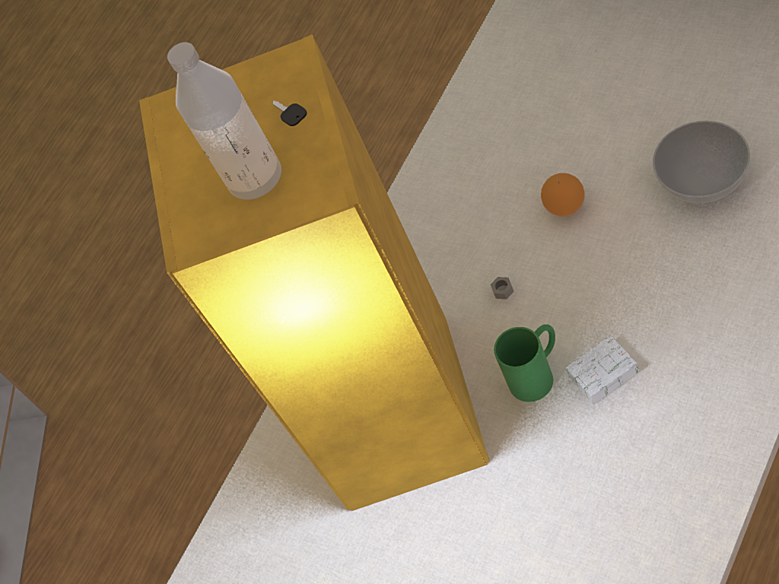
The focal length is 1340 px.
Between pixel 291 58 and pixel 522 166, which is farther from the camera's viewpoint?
pixel 522 166

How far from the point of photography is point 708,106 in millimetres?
2302

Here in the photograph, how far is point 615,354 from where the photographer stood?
2.067m

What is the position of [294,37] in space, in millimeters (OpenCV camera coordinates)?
(-255, -686, 3625)

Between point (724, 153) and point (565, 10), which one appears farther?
point (565, 10)

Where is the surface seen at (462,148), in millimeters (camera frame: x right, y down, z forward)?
(130, -256, 2402)

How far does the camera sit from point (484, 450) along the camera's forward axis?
2.044 m

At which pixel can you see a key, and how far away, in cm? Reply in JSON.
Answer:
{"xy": [291, 113], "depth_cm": 159.7}

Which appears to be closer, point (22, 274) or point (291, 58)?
point (291, 58)

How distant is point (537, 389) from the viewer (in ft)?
6.789

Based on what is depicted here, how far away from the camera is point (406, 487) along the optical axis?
2060mm

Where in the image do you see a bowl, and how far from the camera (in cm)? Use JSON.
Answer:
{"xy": [701, 161], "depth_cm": 224.0}

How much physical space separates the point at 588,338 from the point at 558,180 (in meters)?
0.272

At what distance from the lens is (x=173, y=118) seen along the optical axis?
1.651 m

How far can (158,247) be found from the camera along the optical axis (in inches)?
132.43

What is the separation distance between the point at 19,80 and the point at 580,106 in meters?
2.042

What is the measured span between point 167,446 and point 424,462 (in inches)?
46.29

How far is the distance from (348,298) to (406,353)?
162mm

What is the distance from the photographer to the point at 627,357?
6.756 ft
